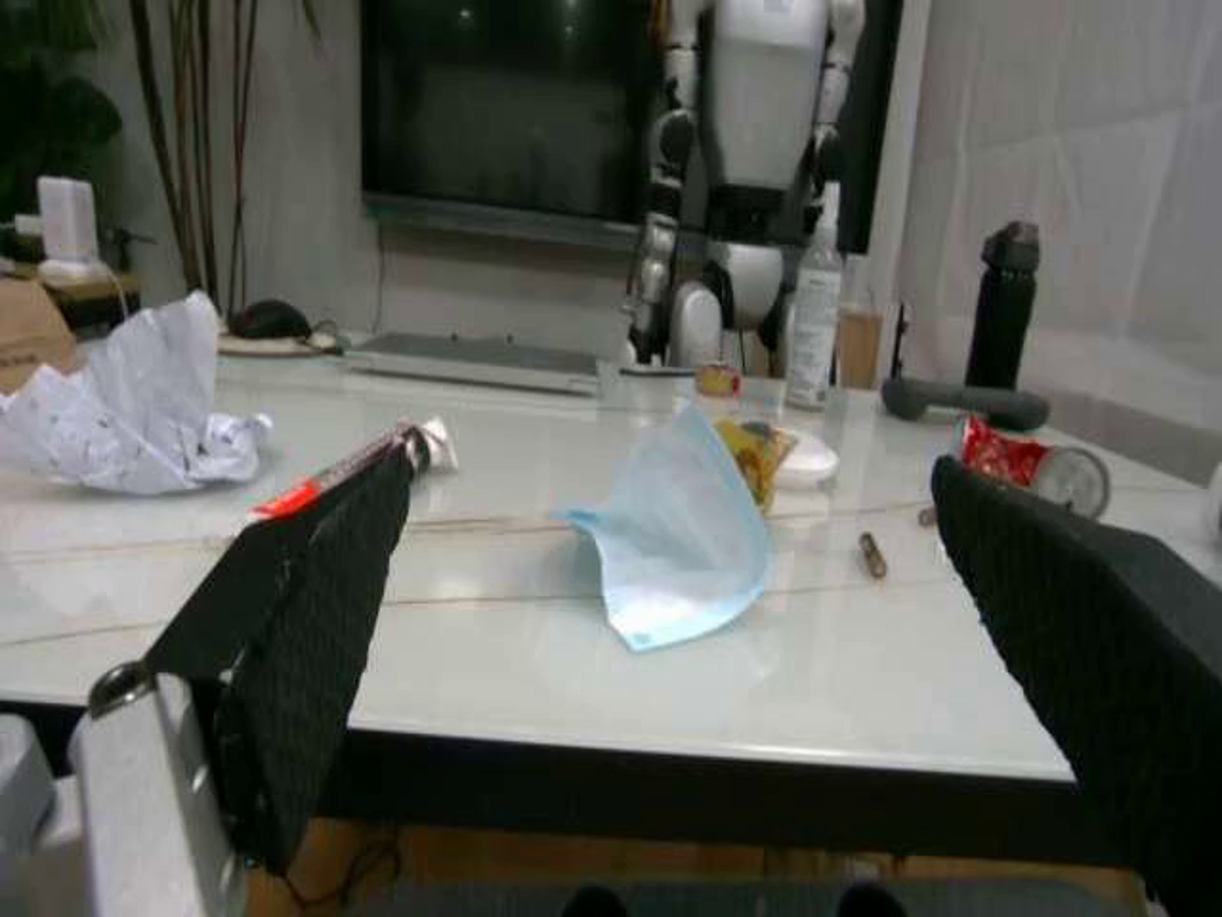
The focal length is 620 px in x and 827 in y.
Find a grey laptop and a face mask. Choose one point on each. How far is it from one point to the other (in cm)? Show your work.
Grey laptop: pixel (489, 362), depth ≈ 77.6 cm
Face mask: pixel (680, 535), depth ≈ 35.8 cm
Gap in the image plane ≈ 22.9 cm
Depth gap = 77.6 - 35.8 = 41.8 cm
Distance = sqrt(gap in the image plane^2 + depth gap^2) = sqrt(22.9^2 + 41.8^2) = 47.7 cm
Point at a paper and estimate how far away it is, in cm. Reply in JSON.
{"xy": [128, 425], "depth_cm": 37.8}
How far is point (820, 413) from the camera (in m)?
0.822
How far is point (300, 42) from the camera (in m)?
2.350
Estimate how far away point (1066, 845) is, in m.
0.274
